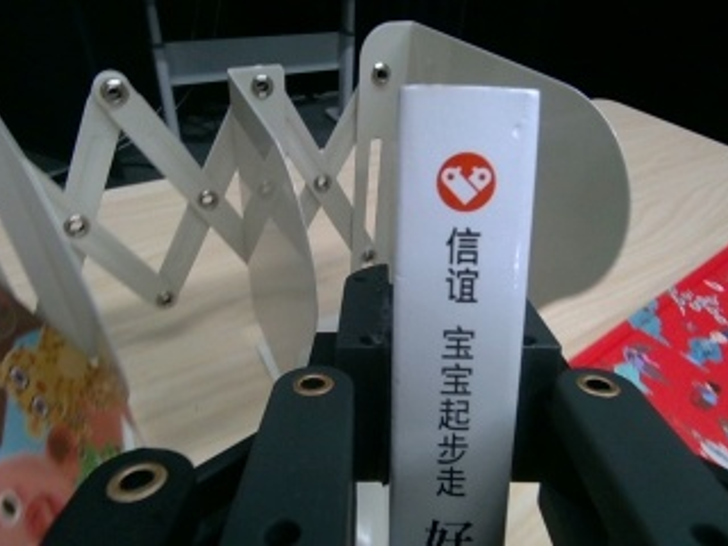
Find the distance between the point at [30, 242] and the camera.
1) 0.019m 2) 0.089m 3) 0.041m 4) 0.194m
4
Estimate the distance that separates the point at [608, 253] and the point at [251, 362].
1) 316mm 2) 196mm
2
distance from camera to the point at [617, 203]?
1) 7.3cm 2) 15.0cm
2
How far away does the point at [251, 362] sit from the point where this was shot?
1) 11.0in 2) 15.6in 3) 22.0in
1
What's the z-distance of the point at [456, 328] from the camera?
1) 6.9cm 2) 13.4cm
1
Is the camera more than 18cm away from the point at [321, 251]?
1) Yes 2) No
1
